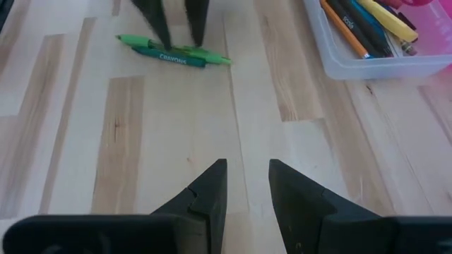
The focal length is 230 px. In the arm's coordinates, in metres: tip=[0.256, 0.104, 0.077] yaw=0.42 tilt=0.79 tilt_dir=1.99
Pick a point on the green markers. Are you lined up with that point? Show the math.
Green markers: pixel (173, 52)
Going straight down, the gripper lands at: (238, 197)
Error right in the image ≈ -0.071 m
Error up in the image ≈ 0.157 m
Image right, in the arm's axes = (cos(yaw), sin(yaw)) = (cos(0.42), sin(0.42)) = (0.913, 0.408)
Image up, in the arm's axes = (-sin(yaw), cos(yaw)) = (-0.408, 0.913)
Move = error right · image right + error up · image up = -0.071 · (0.913, 0.408) + 0.157 · (-0.408, 0.913) = (-0.129, 0.114) m
Target = tip + move = (0.256, 0.104) + (-0.129, 0.114) = (0.127, 0.218) m
Length of the move = √((-0.129)² + 0.114²) = 0.172 m
Lined up (within 0.02 m)? 0.172 ≥ 0.02, so no
